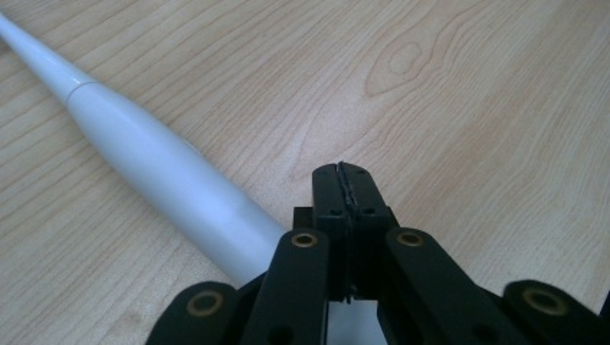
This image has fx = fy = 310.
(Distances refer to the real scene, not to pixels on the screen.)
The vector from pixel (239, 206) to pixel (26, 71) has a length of 122 millimetres.
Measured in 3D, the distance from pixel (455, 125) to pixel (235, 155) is 105 millimetres.
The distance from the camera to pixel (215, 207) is 100 millimetres.
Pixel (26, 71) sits 135 millimetres from the camera.
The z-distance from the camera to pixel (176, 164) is 114 millimetres.
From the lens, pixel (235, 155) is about 132 millimetres away.
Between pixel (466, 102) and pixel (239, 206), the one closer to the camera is pixel (239, 206).
